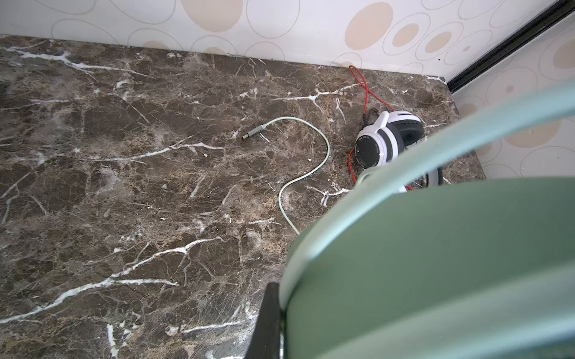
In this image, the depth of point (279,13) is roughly 0.392 metres.
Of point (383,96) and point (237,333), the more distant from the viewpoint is point (383,96).
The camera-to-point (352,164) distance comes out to 0.456 metres.
